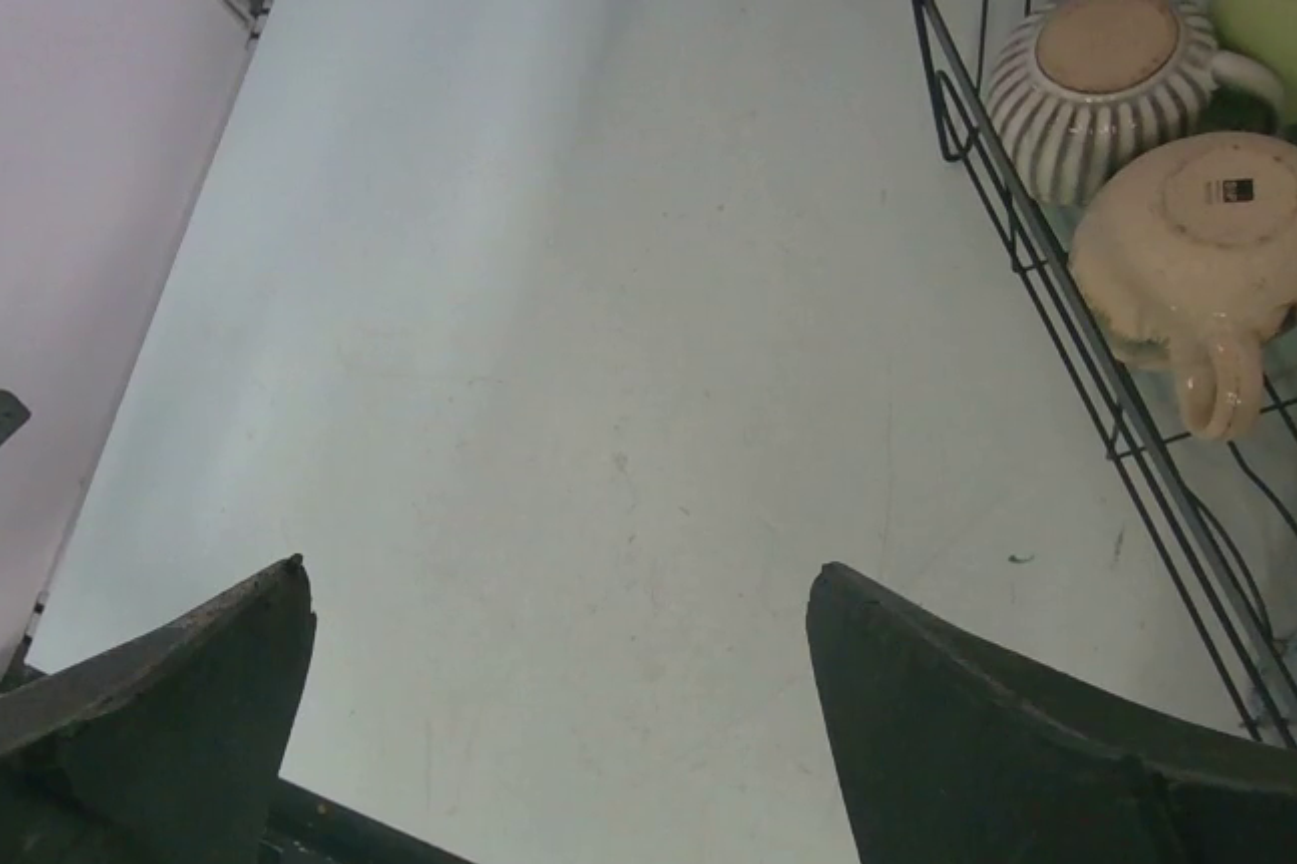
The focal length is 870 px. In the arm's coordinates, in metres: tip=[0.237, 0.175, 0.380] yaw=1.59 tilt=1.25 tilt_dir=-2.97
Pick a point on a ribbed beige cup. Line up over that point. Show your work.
Ribbed beige cup: at (1103, 71)
Going straight down, the gripper lands at: (847, 707)
Error right in the picture: about 0.160 m
Error up in the picture: about 0.281 m
Picture right, in the arm's axes = (cos(yaw), sin(yaw)) = (cos(1.59), sin(1.59)) = (-0.019, 1.000)
Picture up, in the arm's axes = (-sin(yaw), cos(yaw)) = (-1.000, -0.019)
Move = error right * picture right + error up * picture up = 0.160 * (-0.019, 1.000) + 0.281 * (-1.000, -0.019) = (-0.284, 0.155) m
New position = tip + move = (0.237, 0.175) + (-0.284, 0.155) = (-0.047, 0.330) m
Length of the move = sqrt((-0.284)^2 + 0.155^2) = 0.324 m
Already lined up (within 0.02 m)? 0.324 >= 0.02, so no
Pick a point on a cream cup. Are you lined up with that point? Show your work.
Cream cup: at (1209, 231)
Going straight down, the gripper lands at: (847, 707)
Error right in the picture: about 0.181 m
Error up in the picture: about 0.181 m
Picture right, in the arm's axes = (cos(yaw), sin(yaw)) = (cos(1.59), sin(1.59)) = (-0.019, 1.000)
Picture up, in the arm's axes = (-sin(yaw), cos(yaw)) = (-1.000, -0.019)
Move = error right * picture right + error up * picture up = 0.181 * (-0.019, 1.000) + 0.181 * (-1.000, -0.019) = (-0.184, 0.178) m
New position = tip + move = (0.237, 0.175) + (-0.184, 0.178) = (0.053, 0.353) m
Length of the move = sqrt((-0.184)^2 + 0.178^2) = 0.256 m
Lined up (within 0.02 m)? 0.256 >= 0.02, so no
